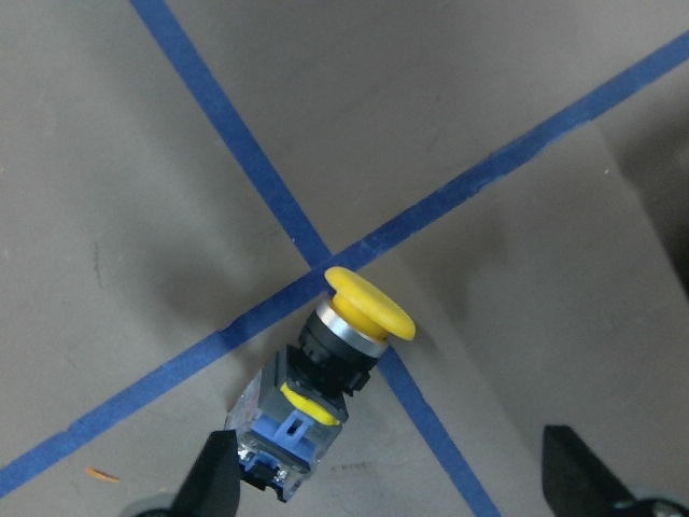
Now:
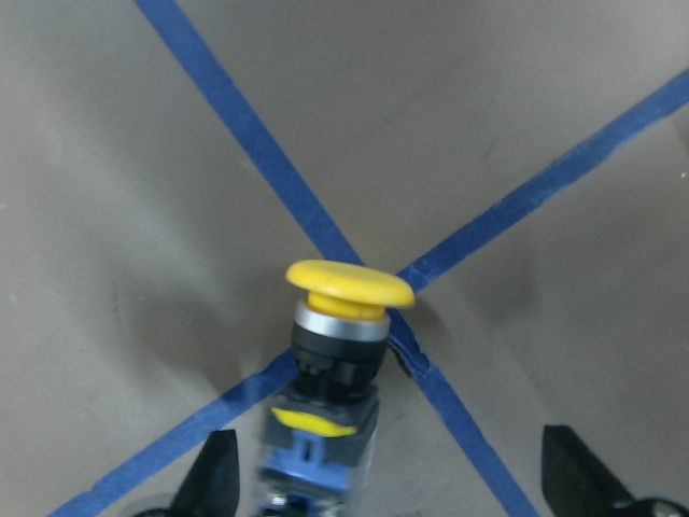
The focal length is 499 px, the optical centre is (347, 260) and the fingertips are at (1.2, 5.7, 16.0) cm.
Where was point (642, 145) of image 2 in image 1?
[570, 144]
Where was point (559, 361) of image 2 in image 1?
[493, 332]
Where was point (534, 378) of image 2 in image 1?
[470, 346]
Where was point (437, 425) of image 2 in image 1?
[381, 384]
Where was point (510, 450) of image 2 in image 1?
[447, 411]
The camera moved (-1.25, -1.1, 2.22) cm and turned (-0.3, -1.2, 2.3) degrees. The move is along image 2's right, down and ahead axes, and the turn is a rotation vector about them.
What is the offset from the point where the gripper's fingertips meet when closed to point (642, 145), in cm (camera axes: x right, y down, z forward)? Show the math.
In image 1: (570, 144)
Lens distortion: small
Without the rotation = (570, 144) rotated by (0.3, 1.2, -2.3) degrees = (578, 131)
Disparity in x = 578 − 642 = -64 px
Pixels from centre = 578 − 347 = 231 px
Depth = (focal length × move right − pixels from centre × move ahead) / disparity = (499 × (-1.25) − 231 × 2.22) / (-64) = (-623.75 − 512.82) / (-64) = -1136.57 / (-64) = 17.8 cm
Right of the camera = (x − centre x) × depth / focal length = (642 − 347) × 17.8 / 499 = 10.5 cm
Down from the camera = (y − centre y) × depth / focal length = (145 − 260) × 17.8 / 499 = -4.1 cm
Offset = (right, down, depth) − fingertips = (10.5, -4.1, 17.8) − (1.2, 5.7, 16.0) = (9.3, -9.8, 1.8) cm
Between the fingers? no
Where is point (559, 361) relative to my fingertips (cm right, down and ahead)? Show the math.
In image 1: (493, 332)
Lens distortion: small
Without the rotation = (493, 332) rotated by (0.3, 1.2, -2.3) degrees = (507, 324)
Disparity in x = 507 − 559 = -52 px
Pixels from centre = 507 − 347 = 160 px
Depth = (focal length × move right − pixels from centre × move ahead) / disparity = (499 × (-1.25) − 160 × 2.22) / (-52) = (-623.75 − 355.2) / (-52) = -978.95 / (-52) = 18.8 cm
Right of the camera = (x − centre x) × depth / focal length = (559 − 347) × 18.8 / 499 = 8.0 cm
Down from the camera = (y − centre y) × depth / focal length = (361 − 260) × 18.8 / 499 = 3.8 cm
Offset = (right, down, depth) − fingertips = (8.0, 3.8, 18.8) − (1.2, 5.7, 16.0) = (6.8, -1.9, 2.8) cm
Between the fingers? no
